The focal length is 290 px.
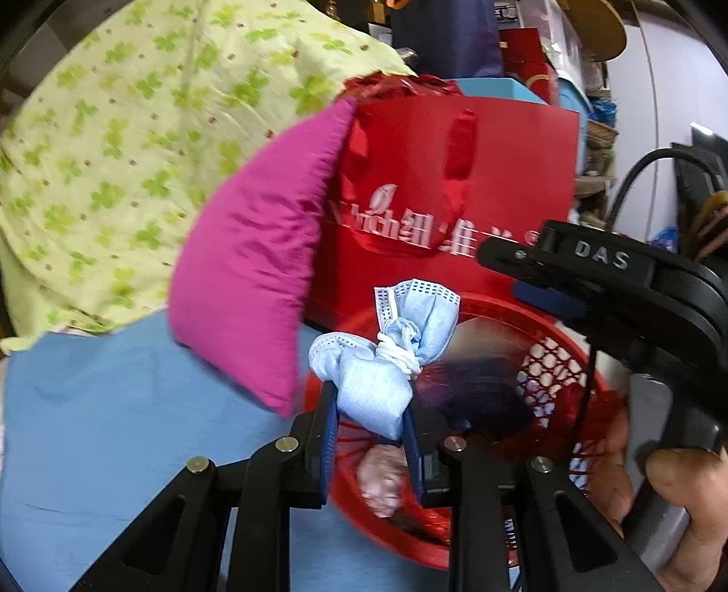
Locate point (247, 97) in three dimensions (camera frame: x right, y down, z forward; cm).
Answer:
(-26.3, -46.1, 51.2)

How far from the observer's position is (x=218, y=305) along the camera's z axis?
1.036 ft

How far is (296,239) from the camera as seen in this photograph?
0.314 meters

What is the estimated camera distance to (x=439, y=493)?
0.207 ft

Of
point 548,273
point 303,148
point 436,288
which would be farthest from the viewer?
point 303,148

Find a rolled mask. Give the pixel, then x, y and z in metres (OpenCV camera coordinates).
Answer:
(389, 364), at (0.010, 0.026, 0.110)

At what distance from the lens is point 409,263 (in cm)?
31.8

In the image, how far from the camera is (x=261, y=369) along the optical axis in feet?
1.021

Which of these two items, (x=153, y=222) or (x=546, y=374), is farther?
(x=153, y=222)

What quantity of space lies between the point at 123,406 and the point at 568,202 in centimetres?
62.9

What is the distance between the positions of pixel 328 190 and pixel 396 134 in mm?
109

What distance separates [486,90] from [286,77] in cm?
40.7

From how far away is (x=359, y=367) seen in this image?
0.358 ft

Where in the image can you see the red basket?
[522,312]

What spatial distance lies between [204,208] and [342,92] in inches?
12.55

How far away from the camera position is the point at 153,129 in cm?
62.7

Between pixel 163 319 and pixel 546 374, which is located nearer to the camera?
pixel 546 374

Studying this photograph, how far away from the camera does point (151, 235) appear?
0.690 m

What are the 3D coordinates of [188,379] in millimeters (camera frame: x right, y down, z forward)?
(-265, 122, 366)
